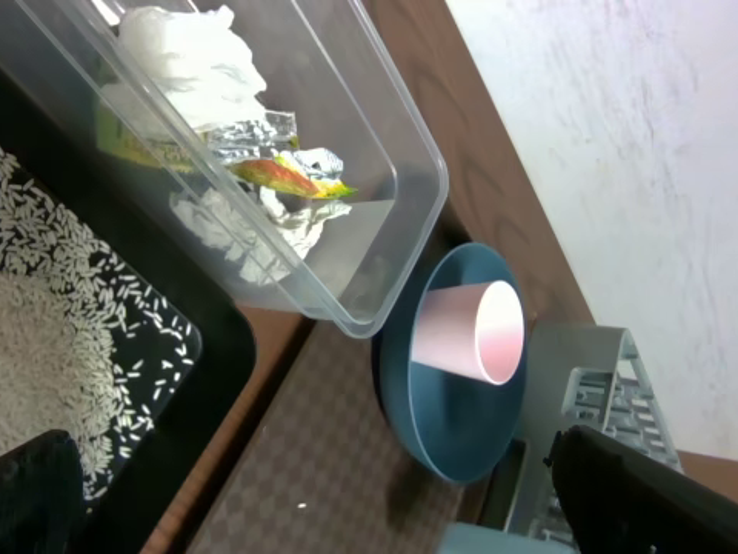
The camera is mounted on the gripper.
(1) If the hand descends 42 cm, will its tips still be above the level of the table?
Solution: No
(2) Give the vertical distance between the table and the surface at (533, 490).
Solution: 4.8 cm
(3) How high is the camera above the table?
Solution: 26.0 cm
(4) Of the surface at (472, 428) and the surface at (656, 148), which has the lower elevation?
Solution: The surface at (472, 428)
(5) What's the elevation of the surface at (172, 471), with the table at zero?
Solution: 2.3 cm
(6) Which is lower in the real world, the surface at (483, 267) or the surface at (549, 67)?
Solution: The surface at (483, 267)
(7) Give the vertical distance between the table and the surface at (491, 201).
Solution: 0.0 cm
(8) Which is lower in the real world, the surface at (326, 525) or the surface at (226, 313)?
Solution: The surface at (326, 525)
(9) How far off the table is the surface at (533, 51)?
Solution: 6.0 cm
